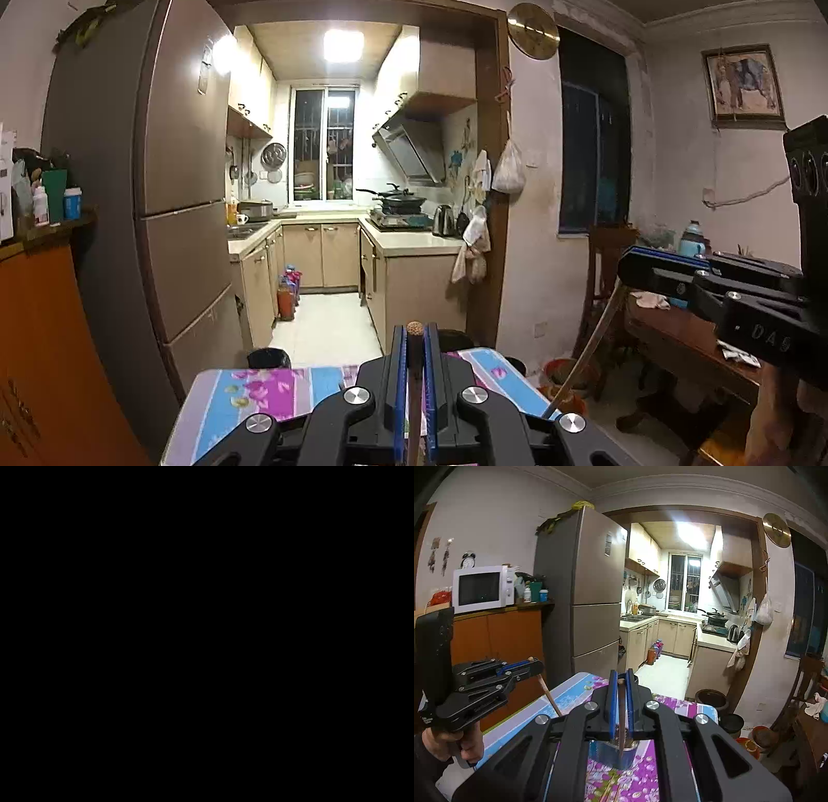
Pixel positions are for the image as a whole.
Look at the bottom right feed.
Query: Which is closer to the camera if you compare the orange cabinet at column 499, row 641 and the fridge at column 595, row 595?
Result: The orange cabinet is closer to the camera.
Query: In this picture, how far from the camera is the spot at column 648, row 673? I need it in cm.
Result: Approximately 244.2 centimeters.
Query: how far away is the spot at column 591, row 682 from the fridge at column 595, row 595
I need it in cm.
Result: About 60.3 centimeters.
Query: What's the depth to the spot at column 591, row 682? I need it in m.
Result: It's roughly 0.806 meters from the lens.
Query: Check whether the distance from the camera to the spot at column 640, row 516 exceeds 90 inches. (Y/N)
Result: N.
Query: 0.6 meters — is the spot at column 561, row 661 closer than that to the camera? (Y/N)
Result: N.
